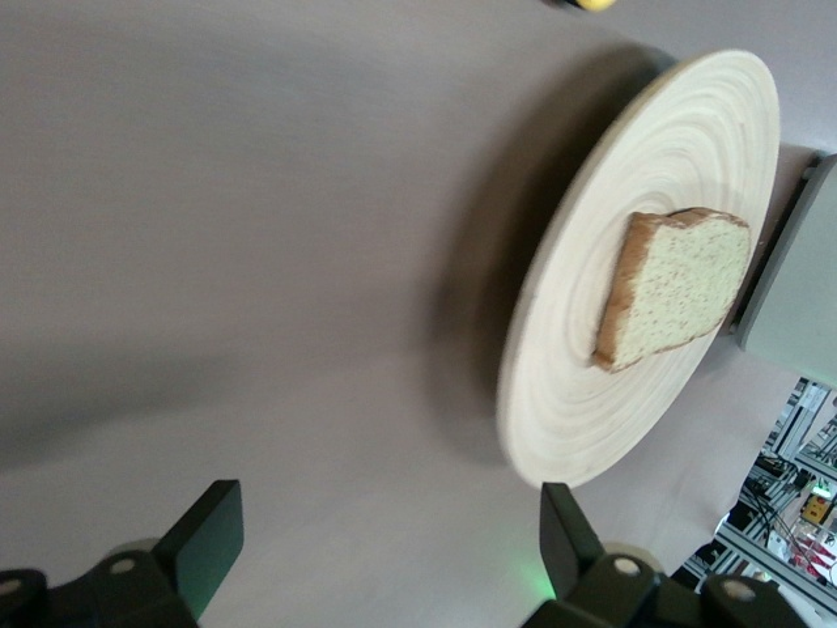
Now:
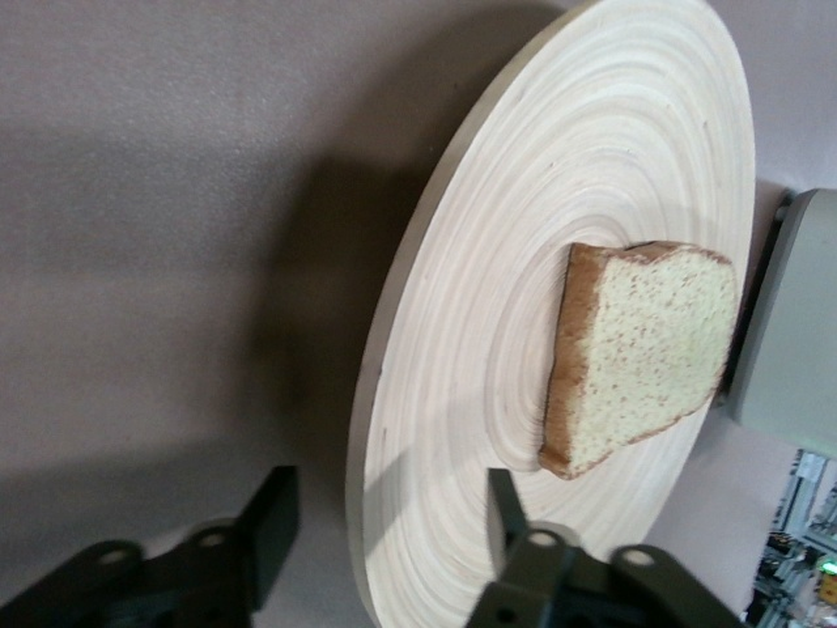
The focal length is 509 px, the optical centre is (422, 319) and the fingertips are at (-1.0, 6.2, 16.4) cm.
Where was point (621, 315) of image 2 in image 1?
[661, 264]
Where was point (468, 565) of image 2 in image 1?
[545, 421]
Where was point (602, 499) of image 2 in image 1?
[630, 391]
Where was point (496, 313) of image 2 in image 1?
[580, 260]
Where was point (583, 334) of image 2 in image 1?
[634, 275]
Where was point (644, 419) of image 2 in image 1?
[667, 337]
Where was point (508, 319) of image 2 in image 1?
[586, 264]
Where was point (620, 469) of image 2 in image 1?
[646, 371]
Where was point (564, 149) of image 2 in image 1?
[640, 154]
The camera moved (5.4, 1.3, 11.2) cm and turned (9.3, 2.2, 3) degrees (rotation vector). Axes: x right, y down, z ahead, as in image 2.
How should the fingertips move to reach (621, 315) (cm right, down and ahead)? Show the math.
Same point in image 1: (661, 264)
Lens distortion: small
With the camera's turn undone = (661, 264) rotated by (-9.3, -2.2, -3) degrees = (635, 335)
Disparity in y = 335 - 315 = 20 px
Pixels from centre = 335 - 319 = 16 px
Depth = (focal length · move down - pixels from centre · move ahead) / disparity = (509 · 1.3 - 16 · 11.2) / 20 = (661.7 - 179.2) / 20 = 482.5 / 20 = 24.1 cm
Right of the camera = (x - centre x) · depth / focal length = (621 - 422) · 24.1 / 509 = 9.4 cm
Down from the camera = (y - centre y) · depth / focal length = (315 - 319) · 24.1 / 509 = -0.2 cm
Offset = (right, down, depth) - fingertips = (9.4, -0.2, 24.1) - (-1.0, 6.2, 16.4) = (10.4, -6.4, 7.7) cm
Between the fingers? no
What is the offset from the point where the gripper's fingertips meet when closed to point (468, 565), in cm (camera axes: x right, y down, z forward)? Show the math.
Same point in image 1: (545, 421)
Lens distortion: small
With the camera's turn undone = (545, 421) rotated by (-9.3, -2.2, -3) degrees = (537, 503)
Disparity in x = 537 - 468 = 69 px
Pixels from centre = 537 - 422 = 115 px
Depth = (focal length · move right - pixels from centre · move ahead) / disparity = (509 · 5.4 - 115 · 11.2) / 69 = (2748.6 - 1288) / 69 = 1460.6 / 69 = 21.2 cm
Right of the camera = (x - centre x) · depth / focal length = (468 - 422) · 21.2 / 509 = 1.9 cm
Down from the camera = (y - centre y) · depth / focal length = (565 - 319) · 21.2 / 509 = 10.2 cm
Offset = (right, down, depth) - fingertips = (1.9, 10.2, 21.2) - (-1.0, 6.2, 16.4) = (2.9, 4.0, 4.8) cm
Between the fingers? no
